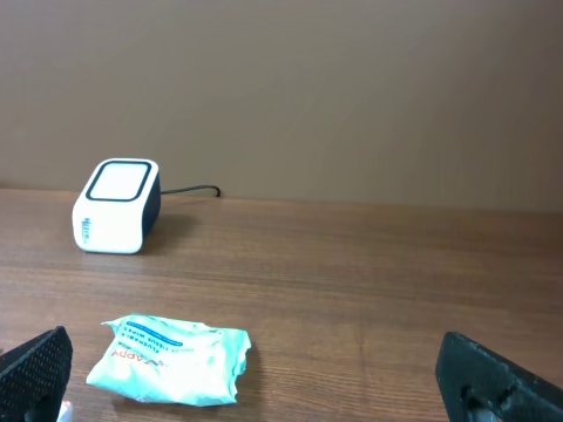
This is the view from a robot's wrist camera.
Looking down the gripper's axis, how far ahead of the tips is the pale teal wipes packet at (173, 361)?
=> Approx. 14.1 cm
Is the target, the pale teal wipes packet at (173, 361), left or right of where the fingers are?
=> Left
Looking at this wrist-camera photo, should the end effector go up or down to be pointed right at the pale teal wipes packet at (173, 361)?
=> Down
